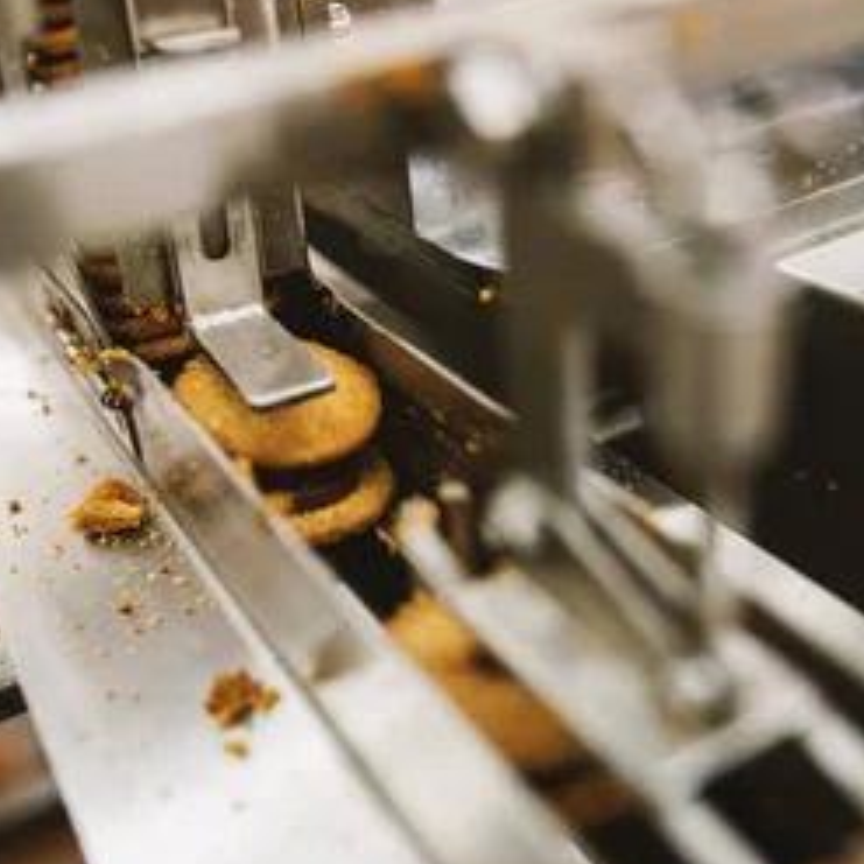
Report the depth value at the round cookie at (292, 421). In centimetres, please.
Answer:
Close to 38.8cm.
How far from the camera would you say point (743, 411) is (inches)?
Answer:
I'd estimate 8.8in.
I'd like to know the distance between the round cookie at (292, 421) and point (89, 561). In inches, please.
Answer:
approx 2.6in
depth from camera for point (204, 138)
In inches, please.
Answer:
9.4in.
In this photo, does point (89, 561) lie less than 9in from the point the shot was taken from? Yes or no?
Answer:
no
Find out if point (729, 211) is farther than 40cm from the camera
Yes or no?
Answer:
no
